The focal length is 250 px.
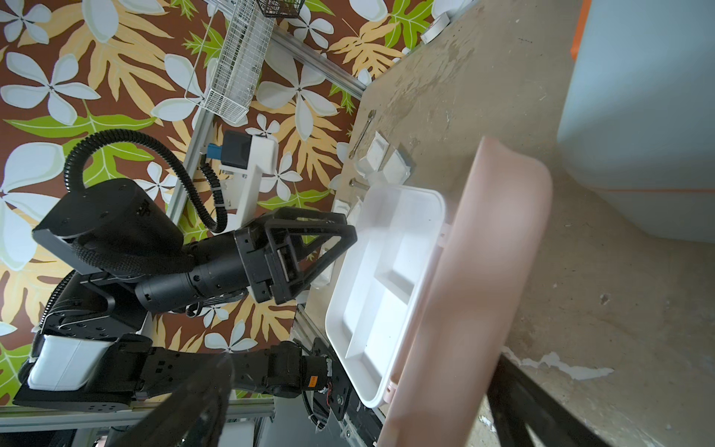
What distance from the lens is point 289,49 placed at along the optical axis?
0.779 m

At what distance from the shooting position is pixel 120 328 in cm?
23.2

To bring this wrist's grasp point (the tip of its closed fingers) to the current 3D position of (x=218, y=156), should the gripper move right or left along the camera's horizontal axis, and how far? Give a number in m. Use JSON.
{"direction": "left", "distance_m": 0.132}

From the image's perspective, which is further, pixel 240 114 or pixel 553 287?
pixel 240 114

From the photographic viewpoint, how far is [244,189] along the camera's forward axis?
0.231m

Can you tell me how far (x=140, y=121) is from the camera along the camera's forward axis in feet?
2.028

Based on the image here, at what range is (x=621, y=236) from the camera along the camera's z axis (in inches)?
8.75

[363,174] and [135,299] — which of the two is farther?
[363,174]

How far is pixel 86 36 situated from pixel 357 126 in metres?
0.670

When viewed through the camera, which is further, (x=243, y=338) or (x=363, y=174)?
(x=243, y=338)

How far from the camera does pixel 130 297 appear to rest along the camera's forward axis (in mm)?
233

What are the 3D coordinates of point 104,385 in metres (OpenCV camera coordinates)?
(-0.366, 0.222, 0.366)

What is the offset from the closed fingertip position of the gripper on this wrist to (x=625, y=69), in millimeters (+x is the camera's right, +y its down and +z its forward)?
(133, -121, 28)

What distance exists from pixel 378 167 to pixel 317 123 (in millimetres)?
349

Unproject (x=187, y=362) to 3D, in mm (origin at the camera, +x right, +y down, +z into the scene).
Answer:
(-291, 226, 433)

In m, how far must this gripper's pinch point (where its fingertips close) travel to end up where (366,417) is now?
0.430

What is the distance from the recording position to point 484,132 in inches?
14.95

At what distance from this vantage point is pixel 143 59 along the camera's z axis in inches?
24.17

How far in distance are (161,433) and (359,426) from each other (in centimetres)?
48.0

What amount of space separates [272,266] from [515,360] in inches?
10.53

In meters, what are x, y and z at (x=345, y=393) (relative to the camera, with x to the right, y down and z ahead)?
(-0.020, 0.313, 0.495)

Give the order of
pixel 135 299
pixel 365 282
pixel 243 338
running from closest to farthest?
pixel 135 299, pixel 365 282, pixel 243 338

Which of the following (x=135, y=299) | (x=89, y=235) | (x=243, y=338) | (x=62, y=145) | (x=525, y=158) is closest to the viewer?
(x=525, y=158)

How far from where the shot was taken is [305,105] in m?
0.827

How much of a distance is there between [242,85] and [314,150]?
290mm

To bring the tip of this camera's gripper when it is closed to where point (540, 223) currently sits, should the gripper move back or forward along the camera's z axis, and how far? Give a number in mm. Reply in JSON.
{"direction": "back", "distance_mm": 22}

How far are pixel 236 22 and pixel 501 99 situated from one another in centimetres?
63.0
